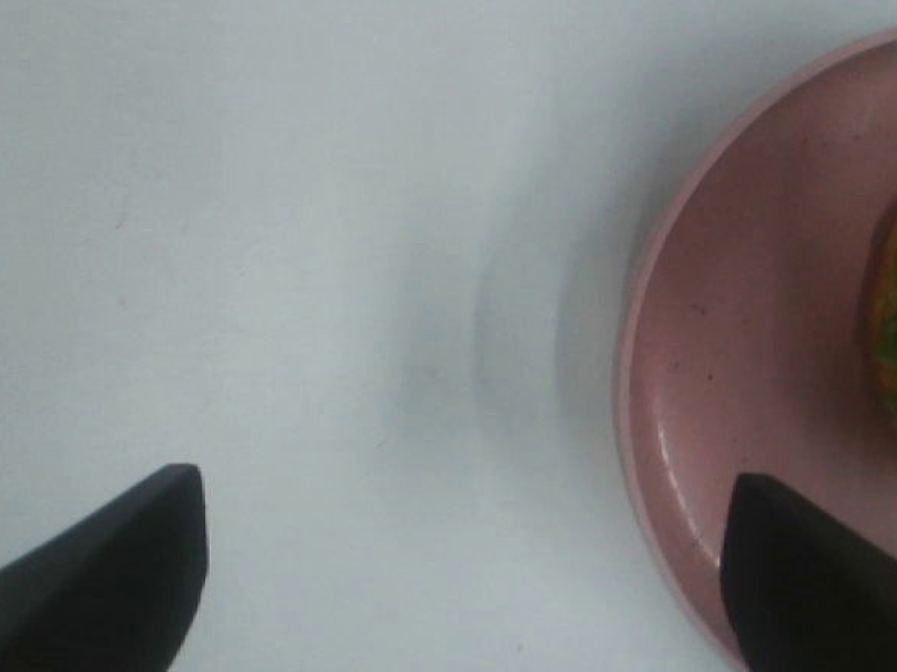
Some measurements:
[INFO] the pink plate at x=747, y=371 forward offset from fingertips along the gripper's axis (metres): 0.106
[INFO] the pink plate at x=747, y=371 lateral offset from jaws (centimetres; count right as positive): +8.4
